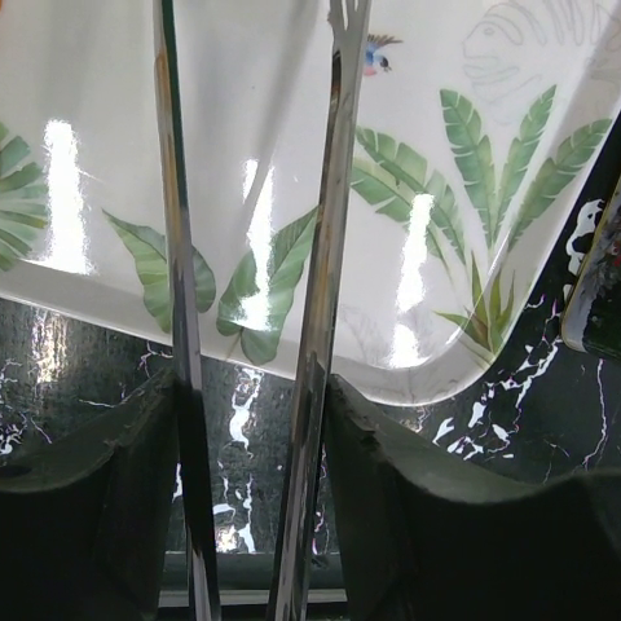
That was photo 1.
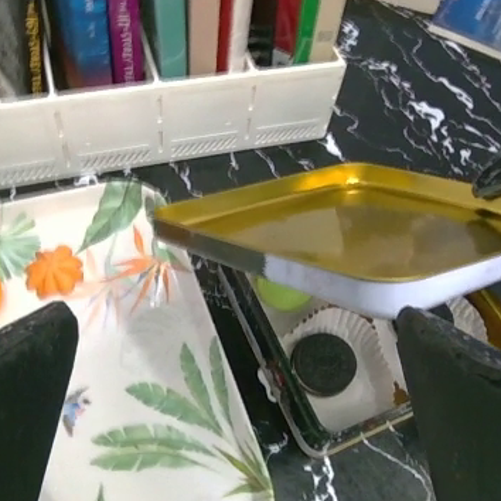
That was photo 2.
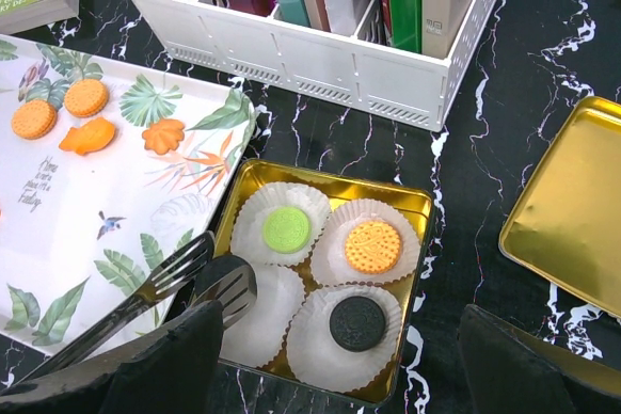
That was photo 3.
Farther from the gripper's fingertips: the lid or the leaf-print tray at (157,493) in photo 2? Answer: leaf-print tray
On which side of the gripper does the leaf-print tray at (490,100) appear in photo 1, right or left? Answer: right
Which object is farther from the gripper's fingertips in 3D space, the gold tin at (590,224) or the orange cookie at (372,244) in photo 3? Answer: gold tin
